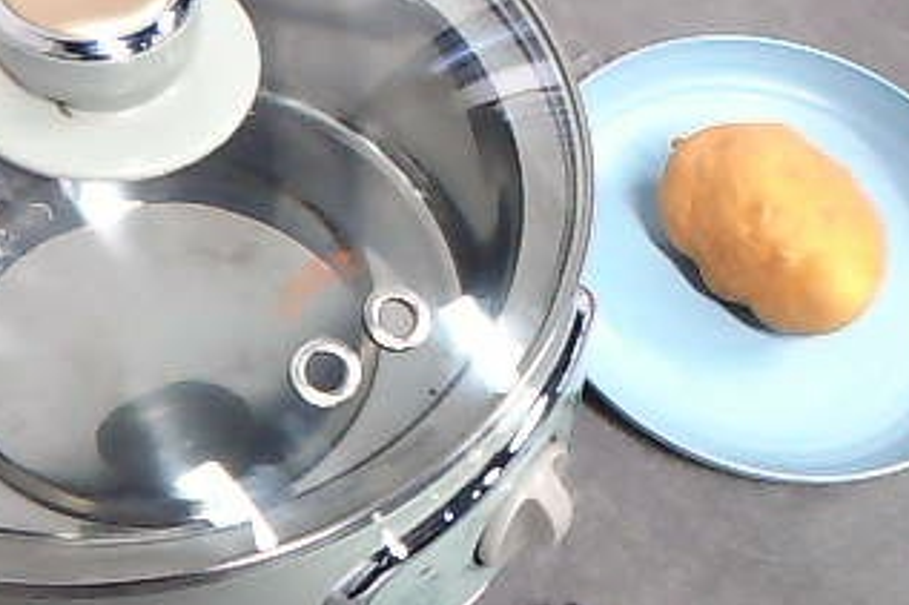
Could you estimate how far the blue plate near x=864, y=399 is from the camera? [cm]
about 48.9 cm
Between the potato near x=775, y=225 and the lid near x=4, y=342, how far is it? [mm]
about 255 mm
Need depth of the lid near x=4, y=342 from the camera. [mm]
about 379 mm
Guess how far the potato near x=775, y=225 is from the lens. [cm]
about 45.9 cm
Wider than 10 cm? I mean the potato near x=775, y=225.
no
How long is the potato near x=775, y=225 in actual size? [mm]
about 91 mm
